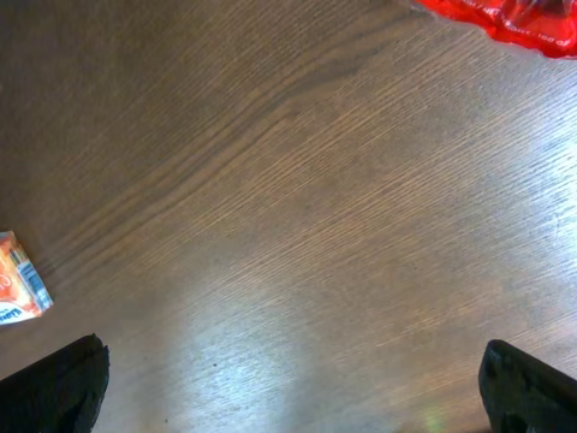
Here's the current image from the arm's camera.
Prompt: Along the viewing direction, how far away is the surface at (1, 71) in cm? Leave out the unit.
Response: 26.5

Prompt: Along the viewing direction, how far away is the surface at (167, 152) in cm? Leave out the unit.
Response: 26.7

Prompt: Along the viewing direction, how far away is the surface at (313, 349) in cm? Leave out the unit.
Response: 31.8

